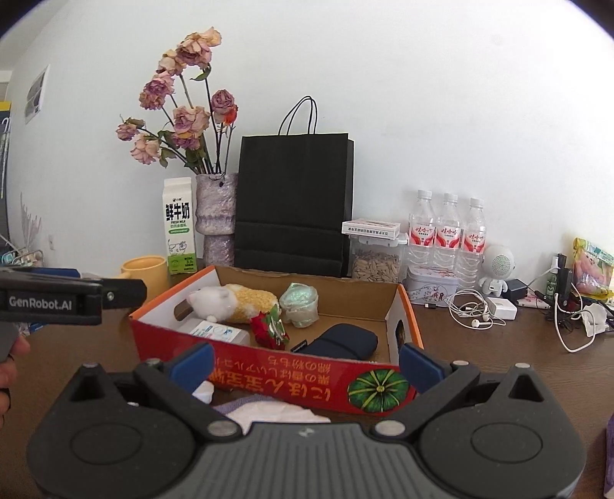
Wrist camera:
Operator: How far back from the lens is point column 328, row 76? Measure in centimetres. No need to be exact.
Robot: 58 centimetres
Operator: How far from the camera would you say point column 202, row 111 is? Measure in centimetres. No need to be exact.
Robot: 49 centimetres
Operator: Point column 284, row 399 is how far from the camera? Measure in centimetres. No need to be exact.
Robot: 28 centimetres
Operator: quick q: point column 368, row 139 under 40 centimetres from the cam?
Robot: nope
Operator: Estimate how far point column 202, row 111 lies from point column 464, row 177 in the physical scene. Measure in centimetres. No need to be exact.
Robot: 60 centimetres
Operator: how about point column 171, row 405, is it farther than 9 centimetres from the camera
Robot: nope
